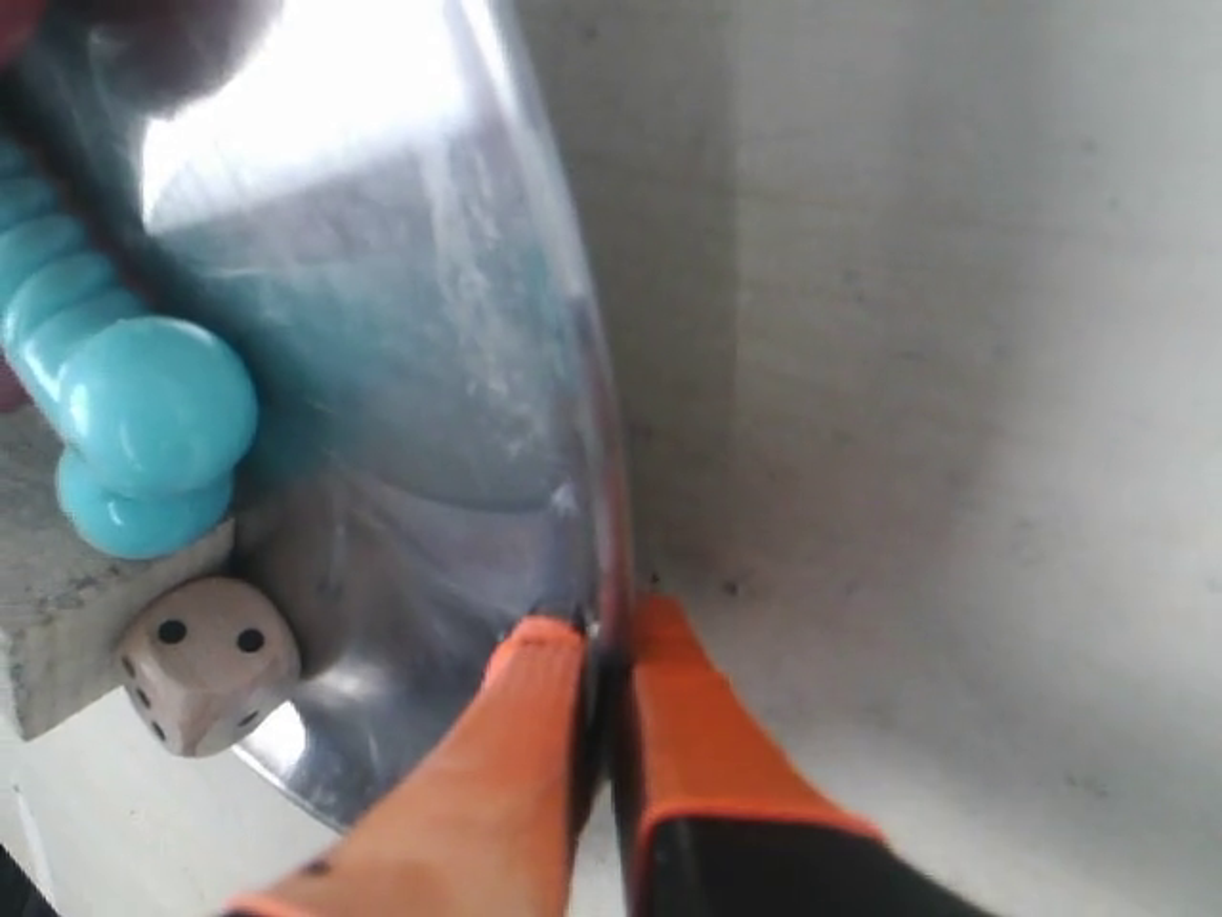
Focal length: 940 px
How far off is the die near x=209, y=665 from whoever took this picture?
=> Estimated at 16.9 cm.
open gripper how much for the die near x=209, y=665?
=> I'd put it at 3.0 cm.
